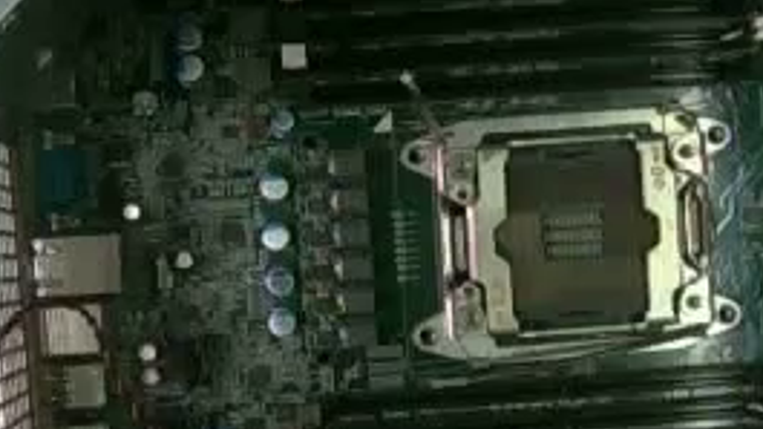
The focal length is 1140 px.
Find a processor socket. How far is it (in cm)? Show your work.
Location: (574, 246)
Edges: (438, 244), (710, 224)
Size in the image = sqrt((710 - 438)^2 + (244 - 224)^2) = 273 px
Actual size ≈ 8.5 cm
Depth = focal length * actual size / size in the image = 1140 * 8.5 / 273 = 35.5 cm
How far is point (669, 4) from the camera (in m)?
0.348
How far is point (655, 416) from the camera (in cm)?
35.3
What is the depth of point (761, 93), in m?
0.353
